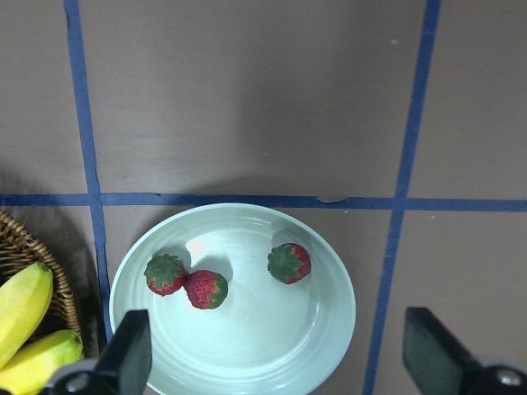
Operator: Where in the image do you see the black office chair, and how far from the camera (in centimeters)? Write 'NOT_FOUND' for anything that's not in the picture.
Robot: NOT_FOUND
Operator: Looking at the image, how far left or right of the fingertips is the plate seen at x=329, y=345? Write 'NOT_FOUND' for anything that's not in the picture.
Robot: Right: 5.5 centimetres.
